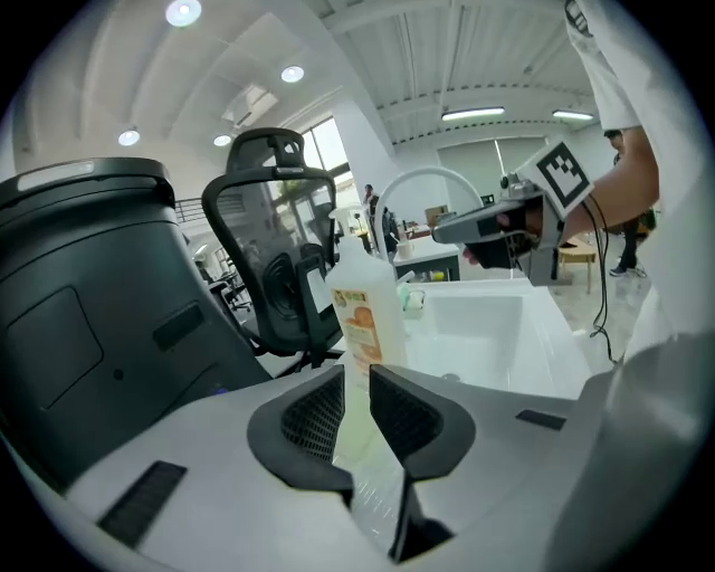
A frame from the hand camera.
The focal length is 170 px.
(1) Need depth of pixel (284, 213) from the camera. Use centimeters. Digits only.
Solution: 53.3
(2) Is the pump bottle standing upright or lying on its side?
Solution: The pump bottle is standing upright.
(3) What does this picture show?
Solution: It shows a gripper's view of a pump bottle beside a white basin in a bright room, with an office chair behind and a person holding a marker-tagged device nearby.
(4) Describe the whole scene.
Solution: A wide-angle view looks past a gripper's dark jaws in a bright indoor room with white walls and ceiling lights. A pump bottle with an orange and white label stands beside a white basin, with a black mesh-backed office chair and a large dark container to the left. On the right, a person in white holds a device with a black-and-white square marker attached, and other people are in the background.
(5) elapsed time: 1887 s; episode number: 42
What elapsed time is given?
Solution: The elapsed time given is 1887 s.
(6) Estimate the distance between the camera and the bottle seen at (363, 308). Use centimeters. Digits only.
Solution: 22.9
